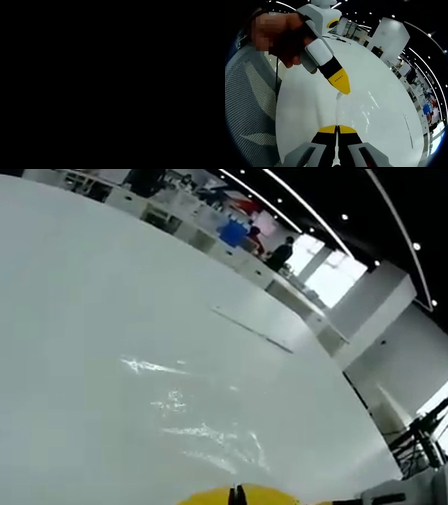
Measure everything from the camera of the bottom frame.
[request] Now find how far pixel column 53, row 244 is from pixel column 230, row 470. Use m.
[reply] ~0.49 m
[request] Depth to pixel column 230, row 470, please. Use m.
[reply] ~0.21 m
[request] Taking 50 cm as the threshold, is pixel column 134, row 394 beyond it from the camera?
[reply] no
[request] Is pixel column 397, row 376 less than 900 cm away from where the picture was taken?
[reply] yes
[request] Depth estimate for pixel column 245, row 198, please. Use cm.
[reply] ~591 cm
